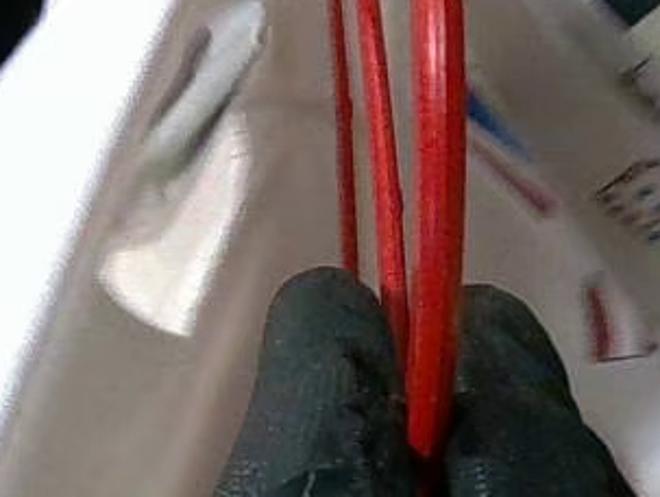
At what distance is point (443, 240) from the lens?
7.1cm

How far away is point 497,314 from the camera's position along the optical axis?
3.23 inches

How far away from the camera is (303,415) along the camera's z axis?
66 mm

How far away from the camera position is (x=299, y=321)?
78 mm

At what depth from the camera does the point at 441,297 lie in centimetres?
7.0

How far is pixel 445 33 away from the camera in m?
0.066

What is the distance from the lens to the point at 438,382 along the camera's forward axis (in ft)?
0.225

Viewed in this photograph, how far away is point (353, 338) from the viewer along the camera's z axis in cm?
7.4
